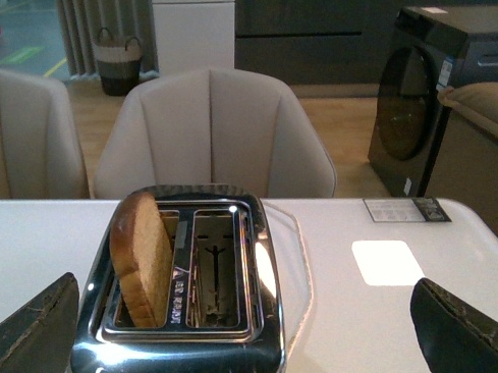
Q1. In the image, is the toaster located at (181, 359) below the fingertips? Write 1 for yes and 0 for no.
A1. 1

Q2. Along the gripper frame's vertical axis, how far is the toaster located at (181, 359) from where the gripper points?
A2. 15.2 cm down

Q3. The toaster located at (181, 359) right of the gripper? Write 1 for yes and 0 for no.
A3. 0

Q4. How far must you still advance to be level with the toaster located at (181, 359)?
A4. 10.0 cm

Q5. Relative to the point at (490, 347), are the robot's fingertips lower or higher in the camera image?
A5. higher

